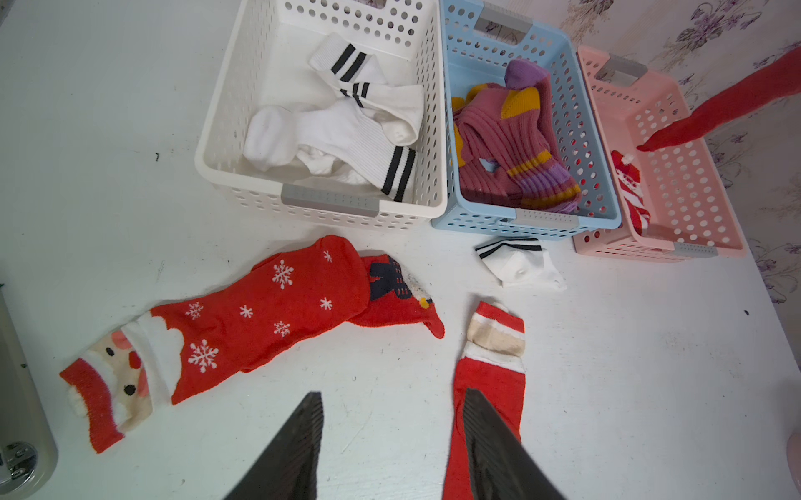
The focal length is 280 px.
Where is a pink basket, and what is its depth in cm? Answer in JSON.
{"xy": [693, 226], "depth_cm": 42.4}
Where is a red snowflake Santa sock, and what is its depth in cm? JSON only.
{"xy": [196, 341], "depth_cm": 23.6}
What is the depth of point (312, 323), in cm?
26.1
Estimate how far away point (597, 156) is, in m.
0.35
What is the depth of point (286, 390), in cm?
25.6
